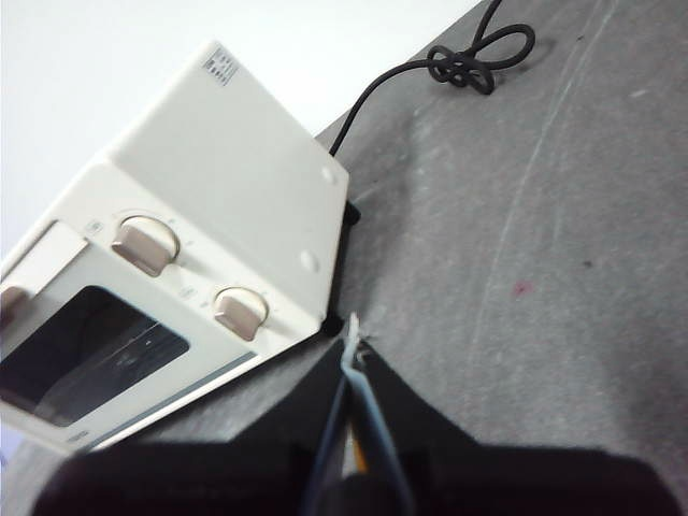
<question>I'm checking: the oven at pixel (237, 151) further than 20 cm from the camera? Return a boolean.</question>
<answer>true</answer>
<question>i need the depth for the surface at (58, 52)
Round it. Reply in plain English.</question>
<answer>The distance from the camera to the surface at (58, 52) is 68 cm.</answer>
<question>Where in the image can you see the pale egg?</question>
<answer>I don't see the pale egg anywhere in the frame.</answer>
